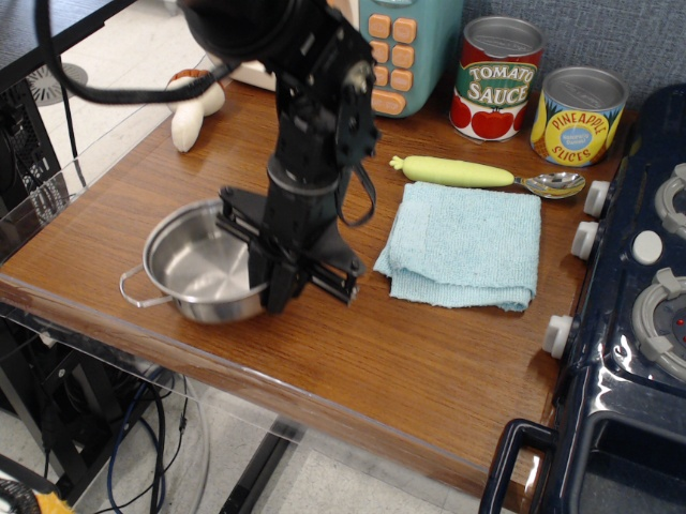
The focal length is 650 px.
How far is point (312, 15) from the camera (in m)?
0.26
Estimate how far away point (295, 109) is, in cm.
33.0
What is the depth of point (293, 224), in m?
0.37
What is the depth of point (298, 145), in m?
0.33
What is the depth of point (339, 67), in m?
0.28
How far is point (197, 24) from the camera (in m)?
0.24
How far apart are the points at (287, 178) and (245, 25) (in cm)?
12.3
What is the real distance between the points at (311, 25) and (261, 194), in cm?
15.3
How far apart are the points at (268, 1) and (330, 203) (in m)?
0.16
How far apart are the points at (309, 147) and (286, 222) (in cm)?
5.5
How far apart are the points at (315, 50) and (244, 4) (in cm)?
6.1
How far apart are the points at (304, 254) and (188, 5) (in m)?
0.17
